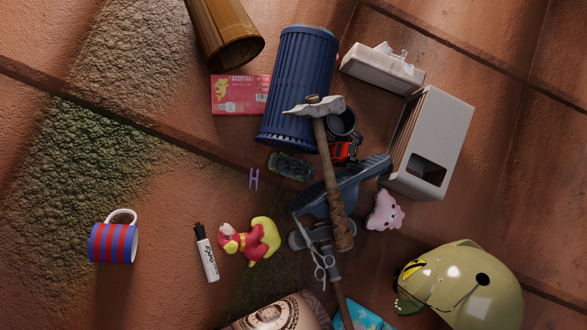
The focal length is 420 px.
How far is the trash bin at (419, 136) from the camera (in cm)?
95.8
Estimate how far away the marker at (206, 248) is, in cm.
87.6
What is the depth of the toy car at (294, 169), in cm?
93.1
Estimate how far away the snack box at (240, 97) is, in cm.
93.3
